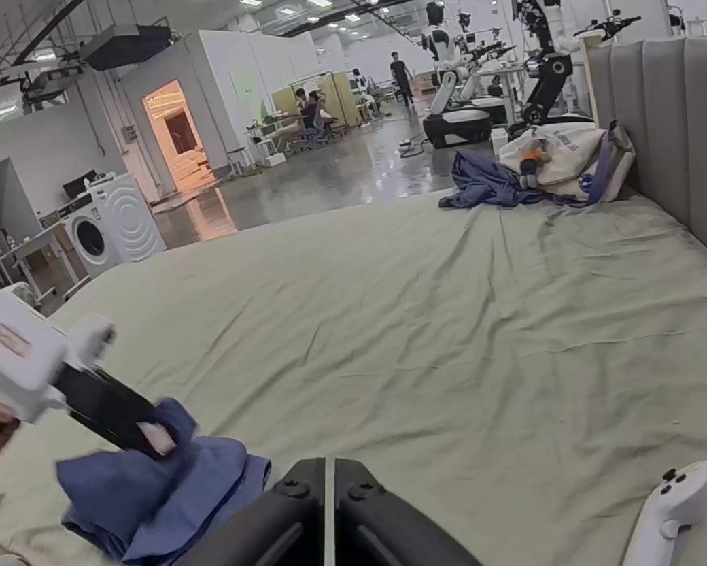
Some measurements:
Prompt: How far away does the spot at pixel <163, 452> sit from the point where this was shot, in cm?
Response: 29.1 cm from the camera.

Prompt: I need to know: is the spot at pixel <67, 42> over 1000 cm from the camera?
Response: No.

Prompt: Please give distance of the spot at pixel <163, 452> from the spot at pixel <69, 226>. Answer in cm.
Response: Best guess: 351.4 cm.

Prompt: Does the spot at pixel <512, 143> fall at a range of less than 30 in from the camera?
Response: No.

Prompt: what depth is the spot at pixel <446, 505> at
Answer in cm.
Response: Roughly 29.8 cm.

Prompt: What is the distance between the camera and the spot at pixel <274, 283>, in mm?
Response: 825 mm or so.

